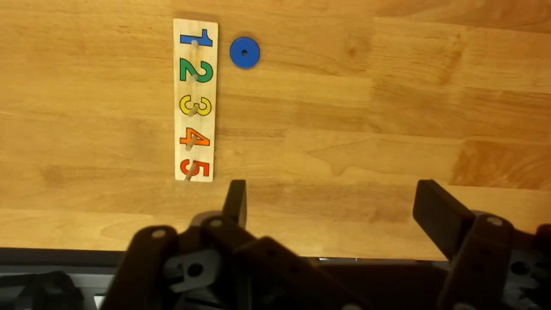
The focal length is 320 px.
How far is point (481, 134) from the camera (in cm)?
46.7
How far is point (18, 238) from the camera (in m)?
0.51
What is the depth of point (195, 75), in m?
0.42
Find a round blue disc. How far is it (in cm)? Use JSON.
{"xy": [245, 60], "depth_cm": 41.2}
